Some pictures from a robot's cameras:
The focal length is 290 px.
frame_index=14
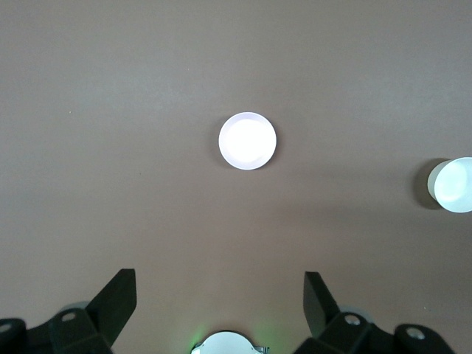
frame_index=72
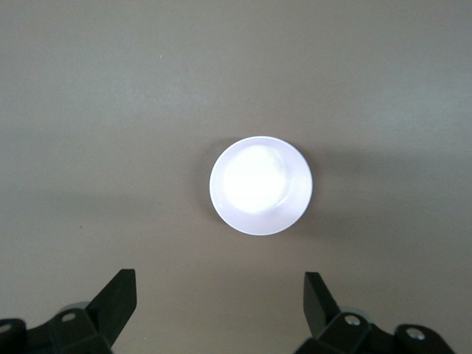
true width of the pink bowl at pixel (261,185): 12.5 centimeters.
